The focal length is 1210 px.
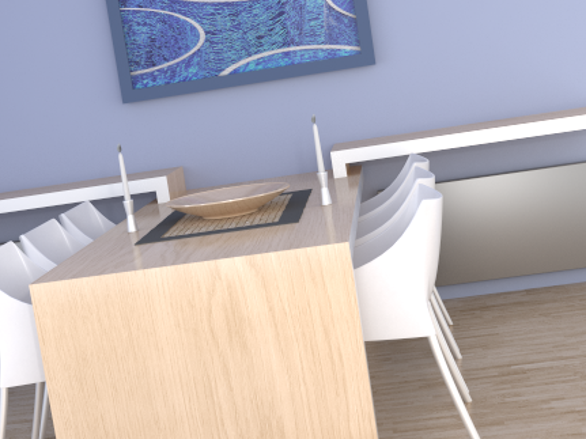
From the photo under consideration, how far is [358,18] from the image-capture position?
18.9 ft

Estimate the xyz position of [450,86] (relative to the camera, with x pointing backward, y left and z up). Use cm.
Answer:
(-585, -76, 64)

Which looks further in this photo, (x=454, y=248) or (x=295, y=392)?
(x=454, y=248)

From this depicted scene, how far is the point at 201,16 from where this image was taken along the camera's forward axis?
582cm

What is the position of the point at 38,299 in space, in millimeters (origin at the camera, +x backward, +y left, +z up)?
(-3724, 793, -250)

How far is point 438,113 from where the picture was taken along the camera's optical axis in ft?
19.3

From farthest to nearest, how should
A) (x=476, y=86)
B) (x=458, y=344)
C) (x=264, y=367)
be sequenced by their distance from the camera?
(x=476, y=86) → (x=458, y=344) → (x=264, y=367)

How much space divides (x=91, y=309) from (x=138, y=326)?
0.15 m

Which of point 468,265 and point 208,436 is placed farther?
point 468,265

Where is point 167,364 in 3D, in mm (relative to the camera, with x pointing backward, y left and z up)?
(-3724, 388, -450)

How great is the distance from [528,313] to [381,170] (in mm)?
1016

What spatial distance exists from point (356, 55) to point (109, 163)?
4.43ft

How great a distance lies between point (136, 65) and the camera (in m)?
5.88

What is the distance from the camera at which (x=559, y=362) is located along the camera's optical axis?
4.63 meters

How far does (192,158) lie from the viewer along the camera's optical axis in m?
5.99

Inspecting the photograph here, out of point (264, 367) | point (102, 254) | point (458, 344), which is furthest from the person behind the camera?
point (458, 344)

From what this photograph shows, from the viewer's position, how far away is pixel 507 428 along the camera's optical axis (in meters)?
3.95

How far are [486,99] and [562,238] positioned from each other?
75cm

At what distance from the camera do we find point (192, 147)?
5.98m

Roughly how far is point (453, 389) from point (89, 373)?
3.74ft

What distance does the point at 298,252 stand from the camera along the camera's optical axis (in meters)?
3.64

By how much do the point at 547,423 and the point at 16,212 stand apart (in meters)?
3.17
